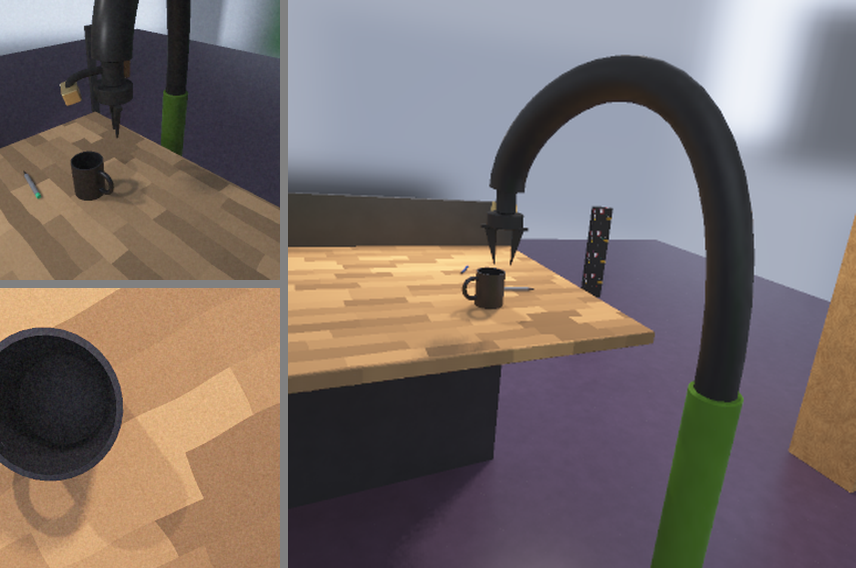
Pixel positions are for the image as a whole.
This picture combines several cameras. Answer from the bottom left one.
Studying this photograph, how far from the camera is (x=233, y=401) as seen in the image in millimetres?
223

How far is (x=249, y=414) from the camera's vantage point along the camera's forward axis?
0.227 metres

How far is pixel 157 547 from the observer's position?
0.752 feet

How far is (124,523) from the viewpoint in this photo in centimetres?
22.1

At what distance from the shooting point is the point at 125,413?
0.210 metres

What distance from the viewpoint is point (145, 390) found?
21.1 centimetres

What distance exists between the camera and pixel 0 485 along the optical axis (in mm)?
200
